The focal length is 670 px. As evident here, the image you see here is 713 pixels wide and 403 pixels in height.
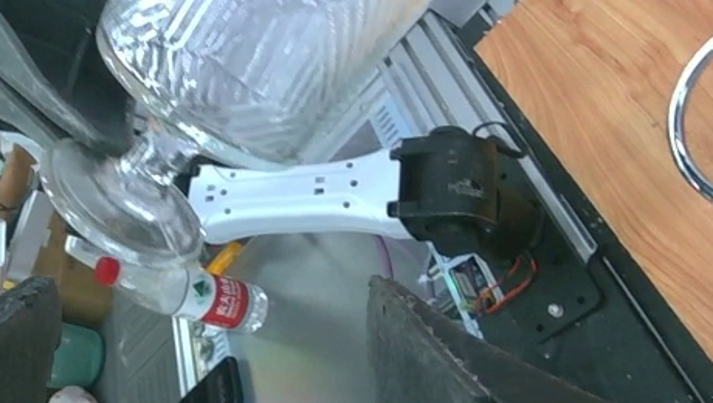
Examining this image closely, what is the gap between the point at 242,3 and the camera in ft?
0.486

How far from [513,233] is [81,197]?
0.448 meters

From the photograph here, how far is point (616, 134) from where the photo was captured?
59.3 cm

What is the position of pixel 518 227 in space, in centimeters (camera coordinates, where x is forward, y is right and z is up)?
(57.8, 12.8, -2.1)

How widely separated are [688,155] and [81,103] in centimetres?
47.3

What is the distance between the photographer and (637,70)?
0.596 m

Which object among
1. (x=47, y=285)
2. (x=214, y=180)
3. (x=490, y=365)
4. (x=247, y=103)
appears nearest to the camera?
(x=490, y=365)

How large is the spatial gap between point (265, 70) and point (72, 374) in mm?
3087

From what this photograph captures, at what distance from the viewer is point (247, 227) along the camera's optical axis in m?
0.575

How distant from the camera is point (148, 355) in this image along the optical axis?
2698mm

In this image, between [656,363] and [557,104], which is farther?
[557,104]

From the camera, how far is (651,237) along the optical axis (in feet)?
1.787

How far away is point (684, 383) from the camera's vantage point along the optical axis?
500mm

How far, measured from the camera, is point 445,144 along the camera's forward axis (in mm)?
527

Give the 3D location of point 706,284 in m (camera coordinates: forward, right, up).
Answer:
(0.507, 0.236, -0.057)

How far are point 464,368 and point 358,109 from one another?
765mm

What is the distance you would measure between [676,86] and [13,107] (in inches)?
20.11

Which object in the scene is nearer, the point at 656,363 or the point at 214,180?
the point at 656,363

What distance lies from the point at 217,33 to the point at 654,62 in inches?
20.40

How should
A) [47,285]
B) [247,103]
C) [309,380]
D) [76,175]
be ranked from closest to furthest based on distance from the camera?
[47,285] < [247,103] < [76,175] < [309,380]

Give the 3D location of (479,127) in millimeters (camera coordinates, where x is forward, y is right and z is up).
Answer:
(660, 111, 69)

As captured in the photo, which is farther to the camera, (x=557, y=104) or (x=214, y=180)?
(x=557, y=104)

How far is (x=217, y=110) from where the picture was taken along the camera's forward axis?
0.157m
